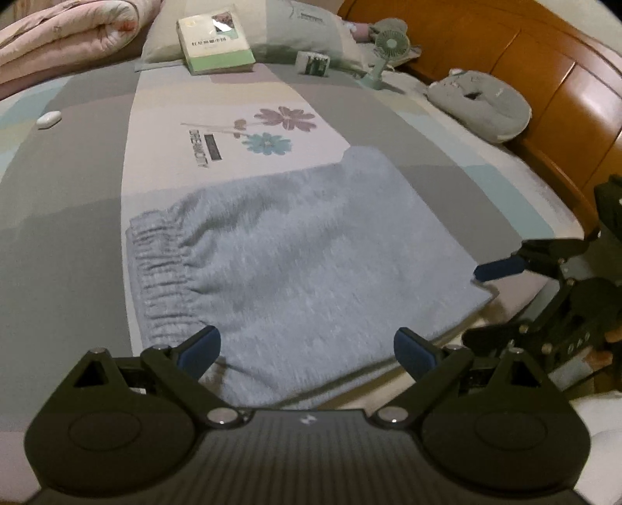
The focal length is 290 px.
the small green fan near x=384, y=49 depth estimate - 25.5 inches
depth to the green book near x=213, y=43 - 21.9 inches
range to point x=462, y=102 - 28.0 inches
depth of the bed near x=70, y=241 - 8.7 inches
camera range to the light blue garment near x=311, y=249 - 9.6 inches
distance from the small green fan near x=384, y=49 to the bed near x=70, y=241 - 34.0 inches
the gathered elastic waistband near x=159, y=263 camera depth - 7.4 inches
